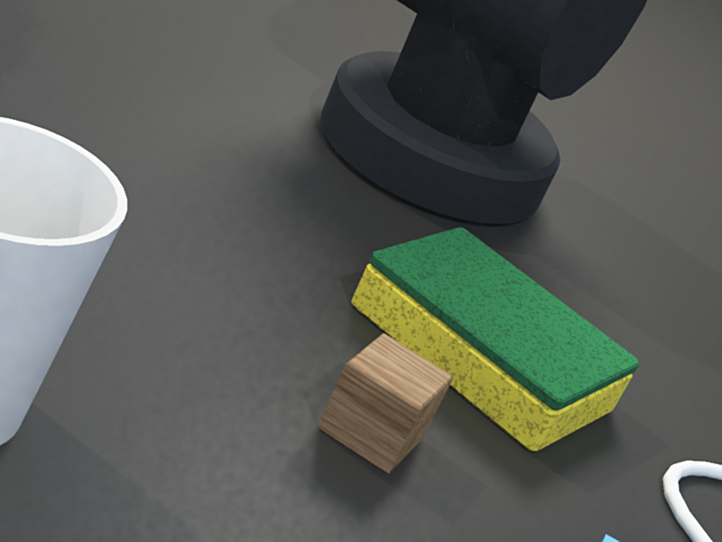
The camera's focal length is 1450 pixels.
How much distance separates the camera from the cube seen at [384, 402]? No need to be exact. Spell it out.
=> five hundred forty-seven millimetres
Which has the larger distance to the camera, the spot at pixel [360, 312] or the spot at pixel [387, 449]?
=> the spot at pixel [360, 312]
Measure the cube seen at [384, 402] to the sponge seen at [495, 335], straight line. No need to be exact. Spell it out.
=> eighty-seven millimetres
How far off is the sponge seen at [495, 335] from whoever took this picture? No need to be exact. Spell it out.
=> six hundred sixteen millimetres
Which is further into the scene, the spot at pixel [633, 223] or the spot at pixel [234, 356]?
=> the spot at pixel [633, 223]
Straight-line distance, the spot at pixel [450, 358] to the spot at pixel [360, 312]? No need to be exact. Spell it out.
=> fifty-two millimetres
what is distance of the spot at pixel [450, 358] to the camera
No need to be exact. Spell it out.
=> six hundred twenty-one millimetres
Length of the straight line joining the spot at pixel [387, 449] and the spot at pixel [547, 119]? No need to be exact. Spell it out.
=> four hundred thirty-two millimetres
